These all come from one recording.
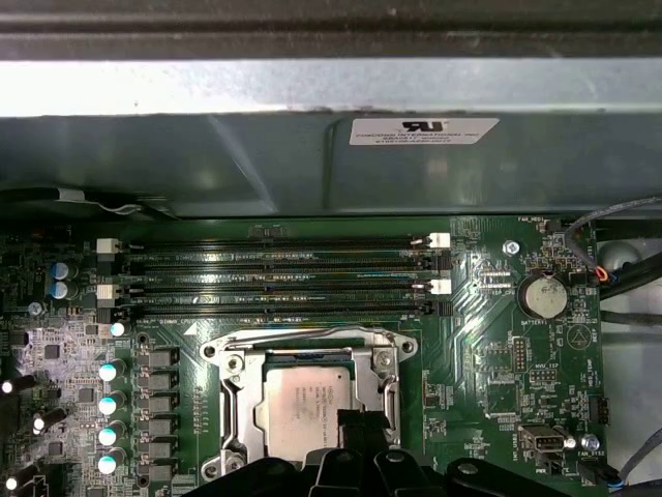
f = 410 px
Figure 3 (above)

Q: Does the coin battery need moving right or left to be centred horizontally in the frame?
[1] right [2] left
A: 2
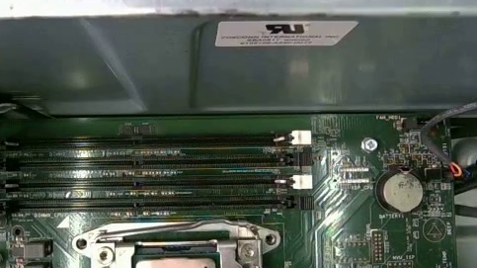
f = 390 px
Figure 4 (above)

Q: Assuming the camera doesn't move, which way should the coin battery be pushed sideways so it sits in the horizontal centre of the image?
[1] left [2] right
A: 1
